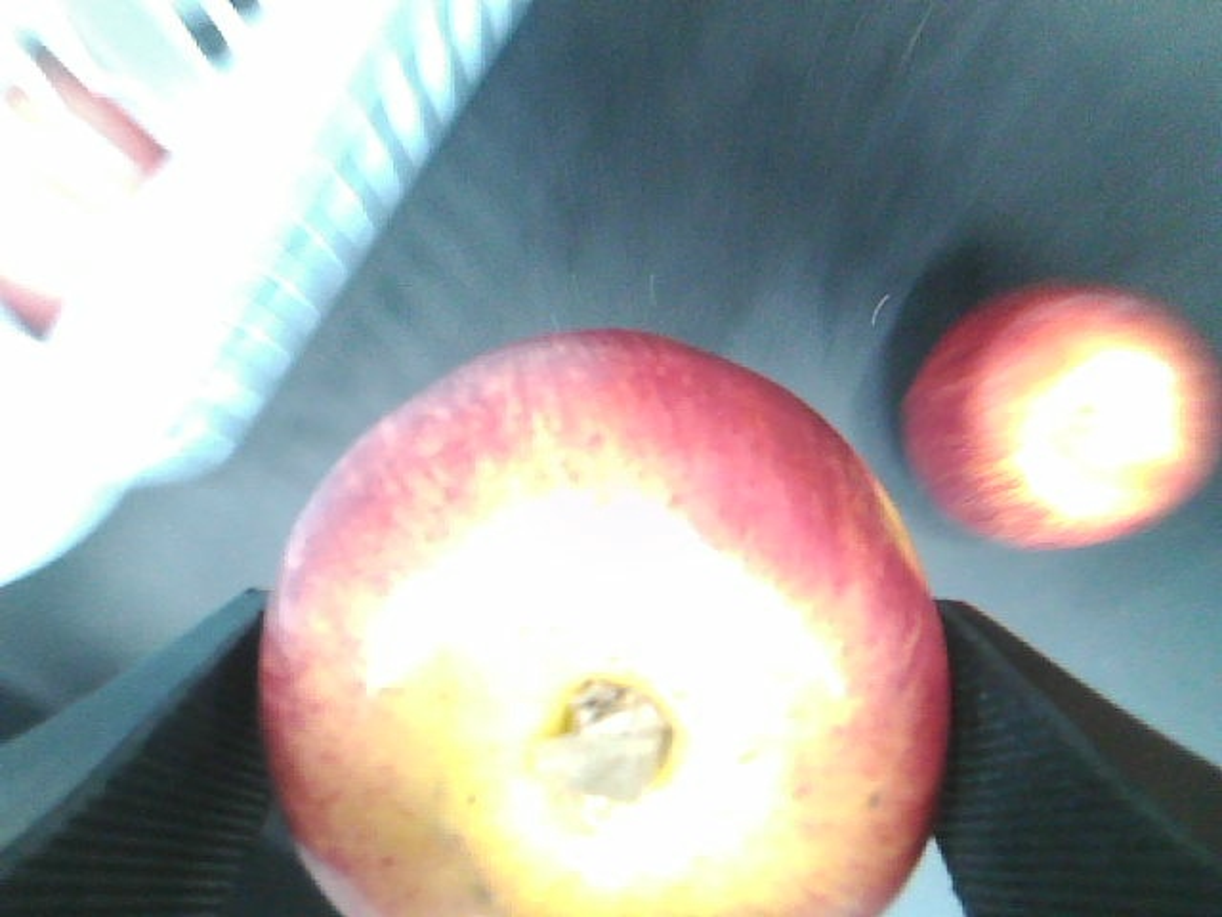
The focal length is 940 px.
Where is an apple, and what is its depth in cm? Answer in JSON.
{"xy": [604, 654], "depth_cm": 8.8}
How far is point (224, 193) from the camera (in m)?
0.190
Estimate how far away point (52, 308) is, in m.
0.267
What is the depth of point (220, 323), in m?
0.199
